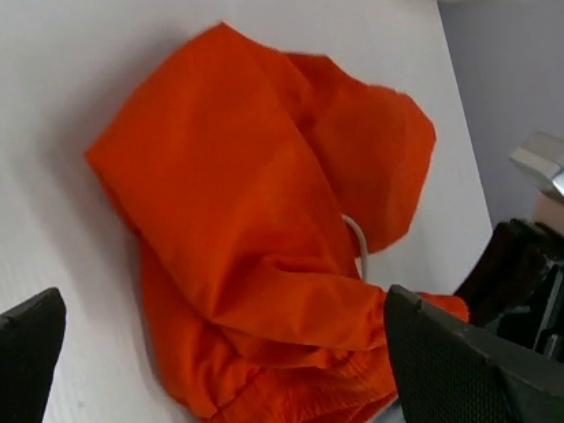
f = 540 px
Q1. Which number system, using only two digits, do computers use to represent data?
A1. Binary

Q2. depth of the point near [251, 242]
A2. 305mm

Q3. Distance of point [267, 290] from the lens?
A3. 288mm

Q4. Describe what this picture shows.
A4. A crumpled orange-red cloth lies on a pale surface, with dark gripper fingers at the lower edges of the view.

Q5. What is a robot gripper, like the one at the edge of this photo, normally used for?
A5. It is used for grasping and moving objects.

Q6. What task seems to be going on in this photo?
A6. A piece of fabric seems to be getting handled, perhaps to pick it up or fold it.

